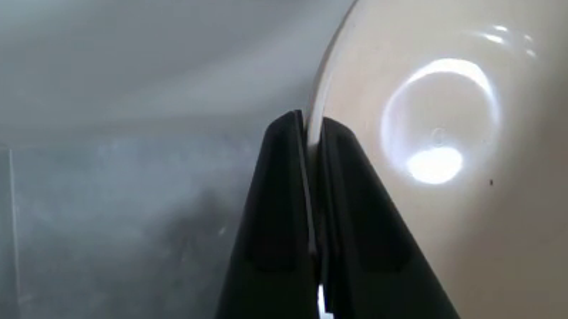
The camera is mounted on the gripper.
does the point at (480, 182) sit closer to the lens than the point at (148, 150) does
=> yes
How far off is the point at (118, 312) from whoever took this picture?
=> I'd estimate 75.9 cm.
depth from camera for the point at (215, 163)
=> 82.1 cm or so.
